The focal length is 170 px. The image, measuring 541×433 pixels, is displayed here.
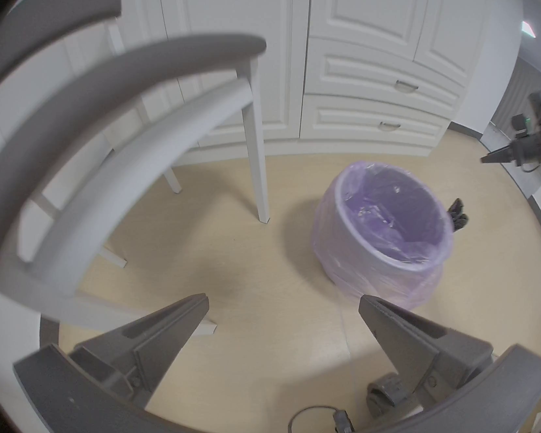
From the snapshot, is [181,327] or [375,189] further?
[375,189]

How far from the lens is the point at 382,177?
305 mm

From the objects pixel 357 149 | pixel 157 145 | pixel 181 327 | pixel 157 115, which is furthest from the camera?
pixel 357 149

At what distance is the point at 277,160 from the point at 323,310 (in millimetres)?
575

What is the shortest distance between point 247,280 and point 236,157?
511mm

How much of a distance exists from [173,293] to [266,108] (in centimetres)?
64.4

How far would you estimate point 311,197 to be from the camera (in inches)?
22.30

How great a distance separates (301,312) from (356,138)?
0.692 metres

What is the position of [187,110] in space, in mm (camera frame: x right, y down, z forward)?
(-81, -101, 138)

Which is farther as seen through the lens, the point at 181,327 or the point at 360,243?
the point at 360,243

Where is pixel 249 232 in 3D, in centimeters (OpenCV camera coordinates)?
(-6.2, 4.7, 50.0)

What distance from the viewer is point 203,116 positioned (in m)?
0.159

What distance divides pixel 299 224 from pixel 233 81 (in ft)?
1.324

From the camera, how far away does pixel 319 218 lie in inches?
12.19

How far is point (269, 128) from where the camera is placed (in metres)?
0.594

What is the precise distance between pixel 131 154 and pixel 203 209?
0.472m

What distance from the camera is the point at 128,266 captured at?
44.7cm

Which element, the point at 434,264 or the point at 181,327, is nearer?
the point at 181,327

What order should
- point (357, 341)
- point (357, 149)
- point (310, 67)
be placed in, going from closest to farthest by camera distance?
point (357, 341) → point (310, 67) → point (357, 149)

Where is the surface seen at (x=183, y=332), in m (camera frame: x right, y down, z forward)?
(-0.045, 0.058, 0.071)

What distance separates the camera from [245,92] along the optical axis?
207mm

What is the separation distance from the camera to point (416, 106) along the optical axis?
18.66 inches

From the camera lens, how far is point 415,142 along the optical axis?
0.627 metres
